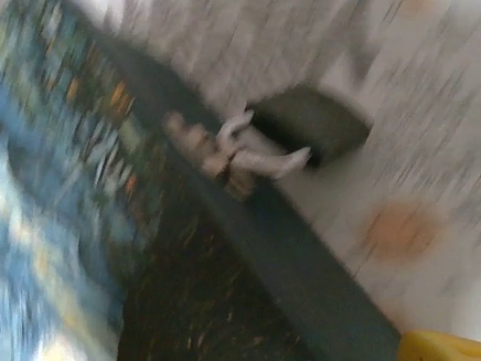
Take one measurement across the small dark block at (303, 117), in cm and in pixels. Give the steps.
Physical size ≈ 3.2 cm
Edge pixels: (272, 95), (351, 152)
Apparent size = √((351 − 272)² + (152 − 95)²) = 97 px
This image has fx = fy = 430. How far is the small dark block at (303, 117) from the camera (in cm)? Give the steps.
Distance = focal length × physical size / apparent size = 430 × 3.2 / 97 = 14.2 cm
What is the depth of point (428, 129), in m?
0.135
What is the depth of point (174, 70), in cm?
19.3
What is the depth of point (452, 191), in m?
0.129
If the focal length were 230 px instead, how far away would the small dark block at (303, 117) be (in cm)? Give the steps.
Distance = focal length × physical size / apparent size = 230 × 3.2 / 97 = 7.6 cm
